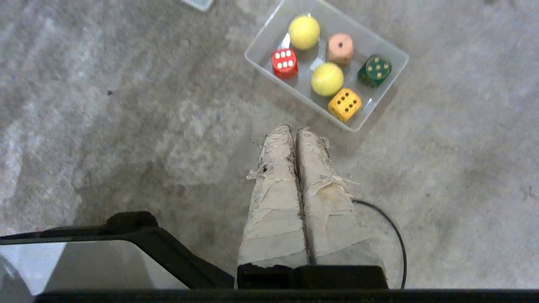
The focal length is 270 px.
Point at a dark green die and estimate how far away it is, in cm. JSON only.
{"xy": [374, 70], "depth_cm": 51.5}
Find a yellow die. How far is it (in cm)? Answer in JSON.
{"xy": [345, 103], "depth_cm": 51.4}
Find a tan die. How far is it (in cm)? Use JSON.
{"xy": [339, 49], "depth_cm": 52.1}
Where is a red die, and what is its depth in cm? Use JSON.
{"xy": [284, 62], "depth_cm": 52.8}
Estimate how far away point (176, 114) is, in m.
0.60
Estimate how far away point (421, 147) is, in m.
0.55
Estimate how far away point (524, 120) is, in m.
0.53
